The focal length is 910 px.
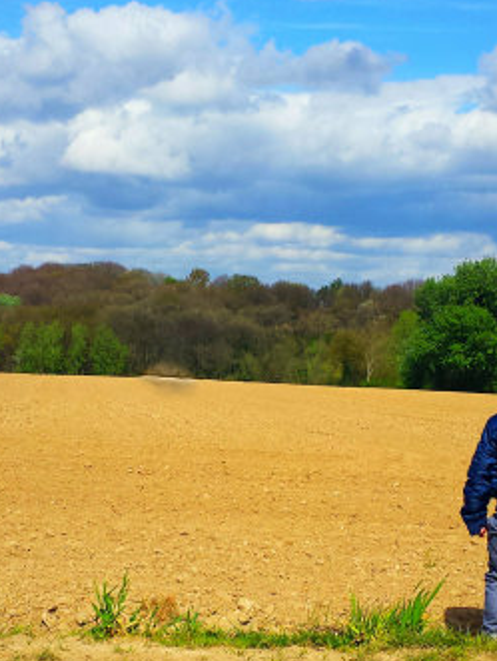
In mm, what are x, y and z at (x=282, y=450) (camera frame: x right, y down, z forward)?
(653, 2319, 17430)

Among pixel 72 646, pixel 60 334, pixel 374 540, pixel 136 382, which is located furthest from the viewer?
pixel 60 334

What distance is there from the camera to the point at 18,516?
36.4ft

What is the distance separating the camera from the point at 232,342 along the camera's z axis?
50.5 metres

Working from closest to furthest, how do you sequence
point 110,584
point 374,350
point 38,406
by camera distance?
point 110,584 < point 38,406 < point 374,350

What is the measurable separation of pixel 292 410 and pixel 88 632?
19393 mm

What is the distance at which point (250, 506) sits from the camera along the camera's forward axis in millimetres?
12177

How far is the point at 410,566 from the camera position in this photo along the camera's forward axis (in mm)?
9464

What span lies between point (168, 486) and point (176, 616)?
6.05 meters

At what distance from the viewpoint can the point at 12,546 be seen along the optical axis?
31.6 ft

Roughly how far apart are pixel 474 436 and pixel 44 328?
98.4 feet

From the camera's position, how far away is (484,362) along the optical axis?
50.7m

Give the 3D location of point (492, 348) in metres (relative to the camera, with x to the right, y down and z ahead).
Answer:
(13.43, 1.02, 50.18)

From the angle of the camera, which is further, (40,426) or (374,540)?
(40,426)

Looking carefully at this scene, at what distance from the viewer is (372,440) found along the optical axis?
19577 mm

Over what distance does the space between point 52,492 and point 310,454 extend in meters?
5.82

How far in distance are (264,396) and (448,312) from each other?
22.7 m

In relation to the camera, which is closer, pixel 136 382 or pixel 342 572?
pixel 342 572

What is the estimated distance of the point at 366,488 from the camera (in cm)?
1380

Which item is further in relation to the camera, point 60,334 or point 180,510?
point 60,334

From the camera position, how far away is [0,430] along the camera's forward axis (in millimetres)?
18842

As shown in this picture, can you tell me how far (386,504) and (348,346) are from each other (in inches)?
1958

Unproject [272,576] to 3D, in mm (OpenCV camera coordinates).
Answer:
(236, 2430, 8895)
